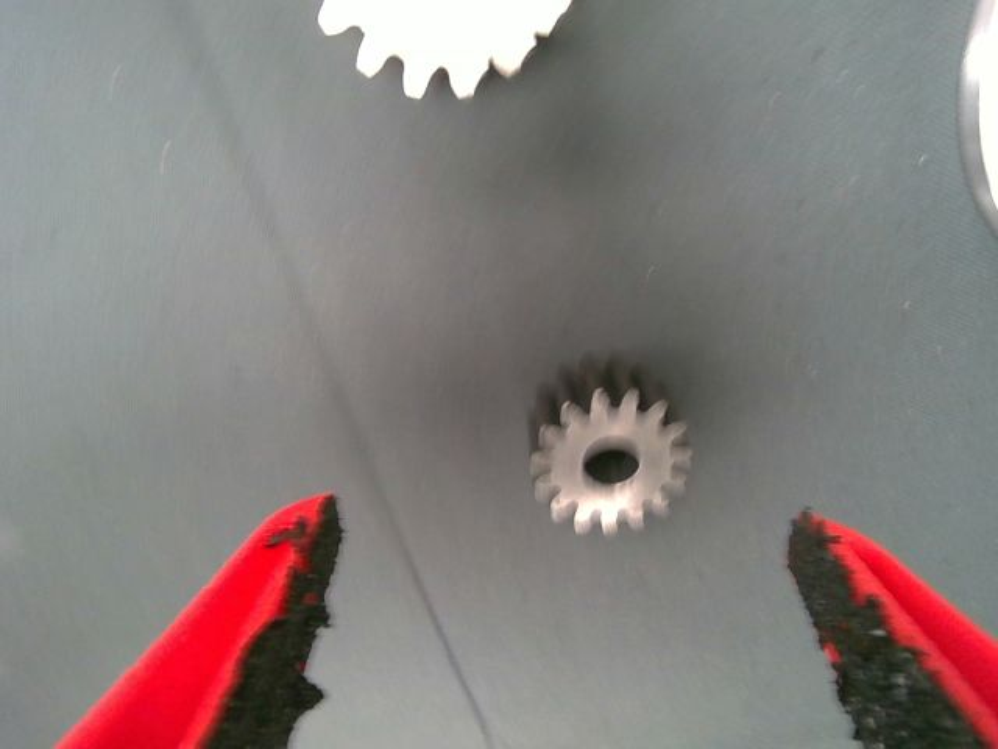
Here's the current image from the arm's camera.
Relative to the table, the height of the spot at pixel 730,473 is 0 millimetres.
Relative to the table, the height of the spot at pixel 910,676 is 116 millimetres.
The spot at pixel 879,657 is 111 millimetres above the table.
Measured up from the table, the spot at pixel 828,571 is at 97 millimetres.
